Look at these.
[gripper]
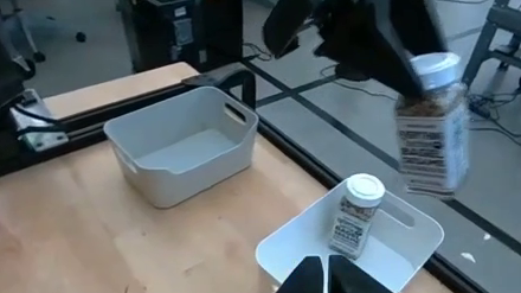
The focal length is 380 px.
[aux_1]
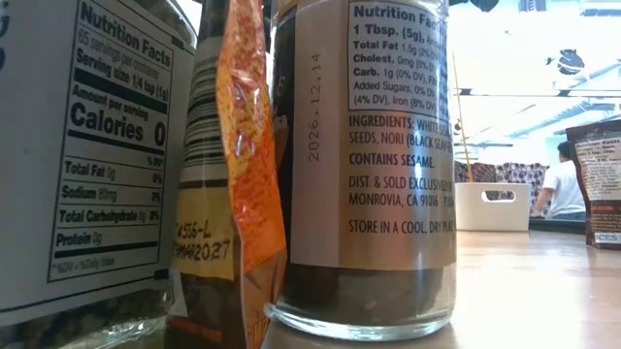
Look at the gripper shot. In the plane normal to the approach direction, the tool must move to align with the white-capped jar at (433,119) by 94 mm right and 17 mm up.
